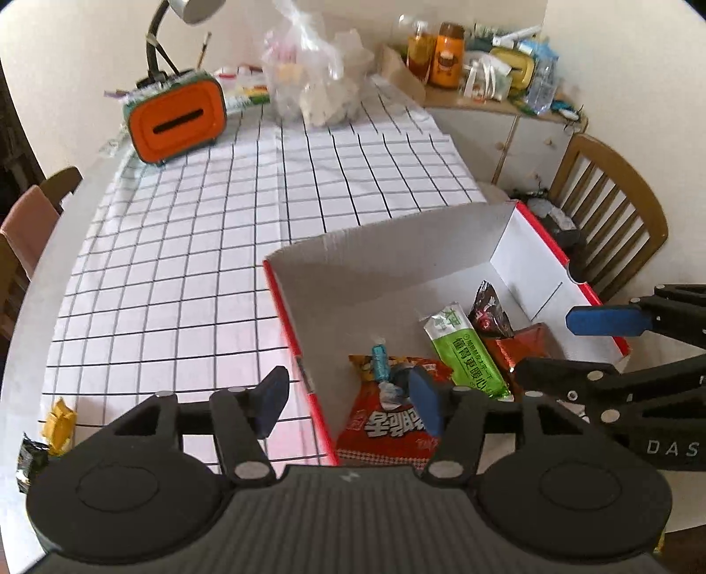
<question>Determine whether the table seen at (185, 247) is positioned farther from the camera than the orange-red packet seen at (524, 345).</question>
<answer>yes</answer>
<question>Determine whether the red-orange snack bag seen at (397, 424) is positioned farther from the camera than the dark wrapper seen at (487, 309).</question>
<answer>no</answer>
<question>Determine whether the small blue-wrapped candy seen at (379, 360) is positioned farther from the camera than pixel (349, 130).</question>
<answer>no</answer>
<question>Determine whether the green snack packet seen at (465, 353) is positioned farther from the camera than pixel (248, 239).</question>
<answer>no</answer>
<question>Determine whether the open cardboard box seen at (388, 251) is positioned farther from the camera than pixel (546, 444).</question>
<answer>yes</answer>
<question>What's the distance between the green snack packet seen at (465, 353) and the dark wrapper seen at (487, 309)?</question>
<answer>Best guess: 0.054 m.</answer>
